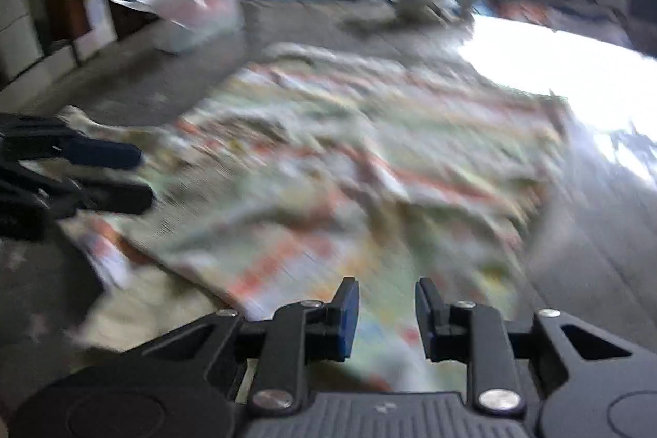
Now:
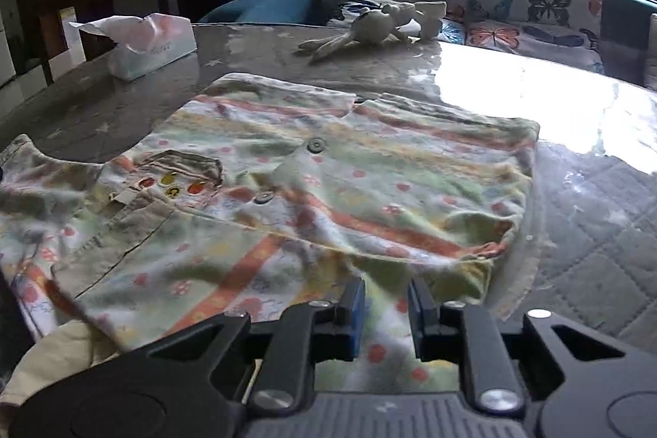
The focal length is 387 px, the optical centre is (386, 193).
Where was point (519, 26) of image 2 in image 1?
[548, 3]
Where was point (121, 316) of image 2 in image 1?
[204, 262]
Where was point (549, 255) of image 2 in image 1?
[585, 211]
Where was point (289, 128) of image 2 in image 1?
[345, 96]
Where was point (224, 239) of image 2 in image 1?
[296, 192]
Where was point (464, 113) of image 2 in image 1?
[503, 86]
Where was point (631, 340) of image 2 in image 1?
[656, 287]
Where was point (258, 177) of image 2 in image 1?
[321, 139]
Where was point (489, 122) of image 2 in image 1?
[528, 96]
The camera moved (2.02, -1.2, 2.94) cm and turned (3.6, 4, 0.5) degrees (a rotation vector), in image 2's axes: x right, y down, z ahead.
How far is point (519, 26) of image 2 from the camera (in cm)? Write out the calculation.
In image 1: (548, 3)
Lens distortion: too large to triangulate
Depth ≈ 141.3 cm
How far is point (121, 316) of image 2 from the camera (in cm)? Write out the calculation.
In image 1: (204, 262)
Lens distortion: too large to triangulate
Depth ≈ 15.5 cm
